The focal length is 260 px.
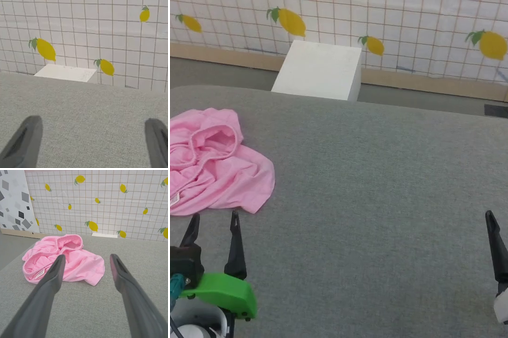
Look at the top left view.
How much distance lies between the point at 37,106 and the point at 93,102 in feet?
0.272

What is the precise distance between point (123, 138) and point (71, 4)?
695 millimetres

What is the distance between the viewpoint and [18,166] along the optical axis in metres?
0.084

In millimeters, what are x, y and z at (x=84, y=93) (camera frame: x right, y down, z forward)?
(2, 15, 421)

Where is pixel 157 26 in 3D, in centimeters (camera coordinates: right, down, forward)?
(23.2, -18.1, 83.5)

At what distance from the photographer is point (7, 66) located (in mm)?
1151

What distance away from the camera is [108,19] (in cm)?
88.7

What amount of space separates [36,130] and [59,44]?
3.028 ft

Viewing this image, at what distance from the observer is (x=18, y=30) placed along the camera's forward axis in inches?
41.37

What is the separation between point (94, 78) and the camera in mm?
966

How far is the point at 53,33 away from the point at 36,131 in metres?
0.922

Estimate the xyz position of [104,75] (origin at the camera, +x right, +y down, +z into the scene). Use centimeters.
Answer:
(7.9, -3.3, 99.6)

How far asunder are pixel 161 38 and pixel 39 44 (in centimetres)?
46.5

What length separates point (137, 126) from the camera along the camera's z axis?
33.2 centimetres

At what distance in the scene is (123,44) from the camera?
2.975ft

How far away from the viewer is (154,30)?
2.770 ft

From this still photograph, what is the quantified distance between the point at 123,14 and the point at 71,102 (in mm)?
549

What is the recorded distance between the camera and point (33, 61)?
1100 millimetres
